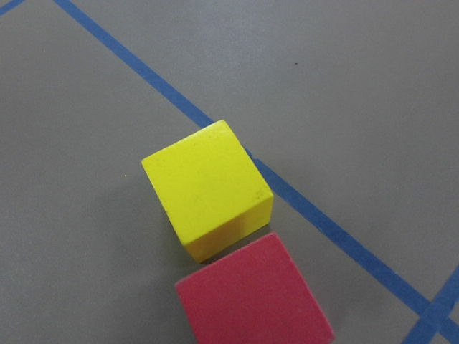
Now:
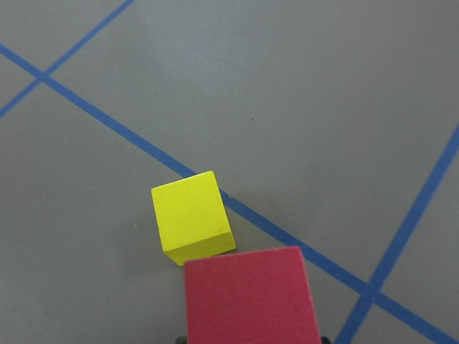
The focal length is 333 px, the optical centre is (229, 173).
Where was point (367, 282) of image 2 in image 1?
[431, 300]
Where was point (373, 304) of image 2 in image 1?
[437, 333]
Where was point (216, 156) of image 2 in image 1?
[242, 104]
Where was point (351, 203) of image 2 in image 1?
[420, 189]
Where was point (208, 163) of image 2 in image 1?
[231, 110]
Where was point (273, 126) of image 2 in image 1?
[323, 76]
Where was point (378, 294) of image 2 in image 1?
[445, 321]
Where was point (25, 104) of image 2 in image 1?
[17, 14]
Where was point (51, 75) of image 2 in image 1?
out of view
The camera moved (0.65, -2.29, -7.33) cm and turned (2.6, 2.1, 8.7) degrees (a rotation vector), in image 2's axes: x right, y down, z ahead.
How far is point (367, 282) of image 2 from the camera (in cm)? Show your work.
Same point in image 1: (431, 300)
Lens distortion: small
With the camera's turn undone = (431, 300) rotated by (-2.6, -2.1, -8.7) degrees = (436, 283)
Shift in x = 436 - 367 = 69 px
Pixels from centre = 436 - 229 = 207 px
Depth = (focal length * move right - pixels from centre * move ahead) / shift = (333 * 0.65 - 207 * (-7.33)) / 69 = (216.45 - (-1517.31)) / 69 = 1733.76 / 69 = 25.1 cm
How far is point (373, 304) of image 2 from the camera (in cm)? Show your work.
Same point in image 1: (437, 333)
Lens distortion: small
With the camera's turn undone = (437, 333) rotated by (-2.6, -2.1, -8.7) degrees = (447, 315)
Shift in x = 447 - 373 = 74 px
Pixels from centre = 447 - 229 = 218 px
Depth = (focal length * move right - pixels from centre * move ahead) / shift = (333 * 0.65 - 218 * (-7.33)) / 74 = (216.45 - (-1597.94)) / 74 = 1814.39 / 74 = 24.5 cm
